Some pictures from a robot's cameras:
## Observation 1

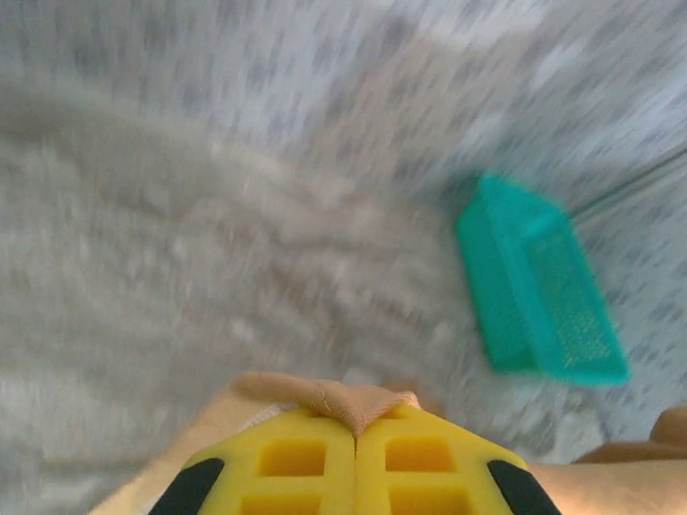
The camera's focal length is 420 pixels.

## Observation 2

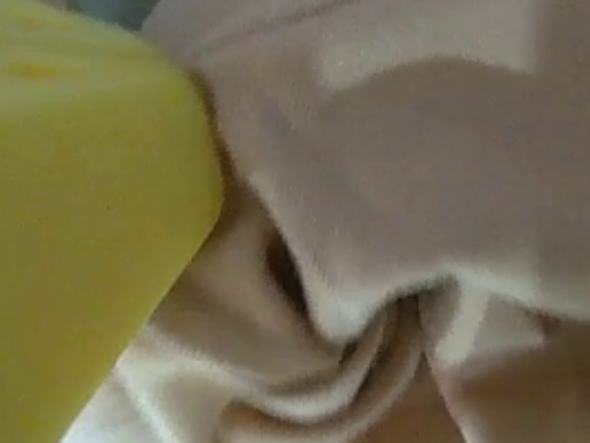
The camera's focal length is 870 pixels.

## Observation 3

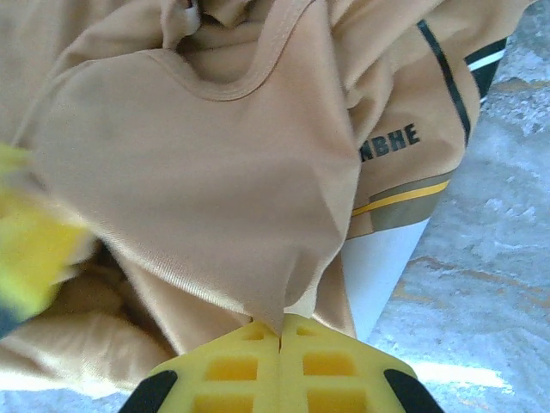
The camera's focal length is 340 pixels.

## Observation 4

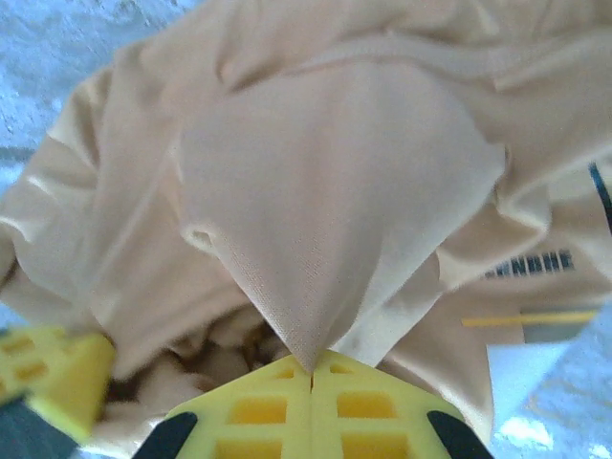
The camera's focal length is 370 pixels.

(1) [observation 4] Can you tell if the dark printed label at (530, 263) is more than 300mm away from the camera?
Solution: No
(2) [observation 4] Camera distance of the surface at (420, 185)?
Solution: 113mm
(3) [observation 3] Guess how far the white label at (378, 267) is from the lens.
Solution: 132mm
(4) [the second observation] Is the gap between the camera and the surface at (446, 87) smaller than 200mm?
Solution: Yes
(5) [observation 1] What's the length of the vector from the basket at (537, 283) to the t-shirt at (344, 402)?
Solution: 840mm
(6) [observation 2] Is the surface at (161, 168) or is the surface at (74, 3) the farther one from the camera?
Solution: The surface at (74, 3)
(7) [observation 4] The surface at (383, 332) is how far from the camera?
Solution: 136mm
